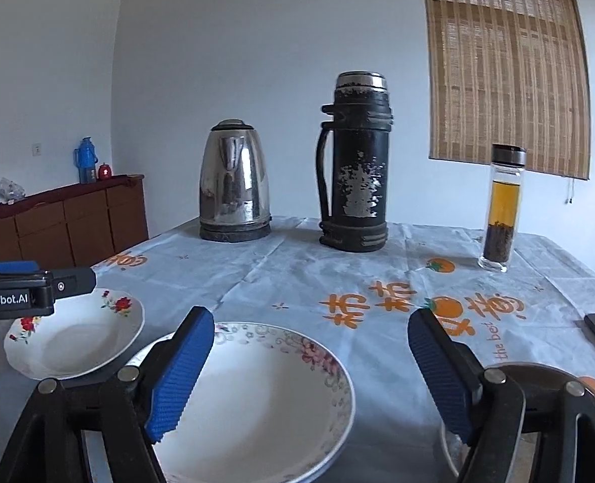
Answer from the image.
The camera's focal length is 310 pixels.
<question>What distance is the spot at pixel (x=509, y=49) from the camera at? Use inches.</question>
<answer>50.3 in</answer>
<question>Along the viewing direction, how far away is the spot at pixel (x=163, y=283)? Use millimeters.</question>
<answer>426 mm</answer>
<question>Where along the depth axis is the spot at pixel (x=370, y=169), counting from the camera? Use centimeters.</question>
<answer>51.8 cm</answer>
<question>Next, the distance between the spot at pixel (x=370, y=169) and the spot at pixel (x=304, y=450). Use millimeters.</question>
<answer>453 mm</answer>
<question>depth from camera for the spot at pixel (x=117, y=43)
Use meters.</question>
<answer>2.021 m</answer>
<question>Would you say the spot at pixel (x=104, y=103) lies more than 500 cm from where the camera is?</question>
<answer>Nope</answer>
